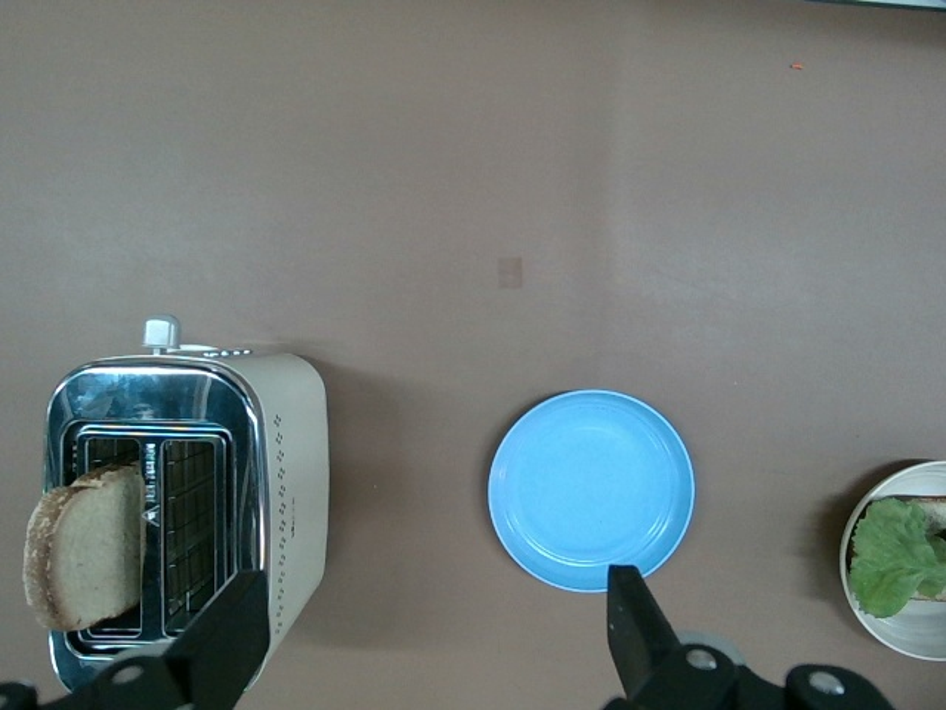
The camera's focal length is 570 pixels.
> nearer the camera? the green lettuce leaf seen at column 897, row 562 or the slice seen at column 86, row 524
Going with the slice.
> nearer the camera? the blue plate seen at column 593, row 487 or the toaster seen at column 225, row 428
Going with the toaster.
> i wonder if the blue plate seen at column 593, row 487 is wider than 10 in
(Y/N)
N.
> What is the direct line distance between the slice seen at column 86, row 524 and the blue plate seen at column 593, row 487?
Close to 420 mm.
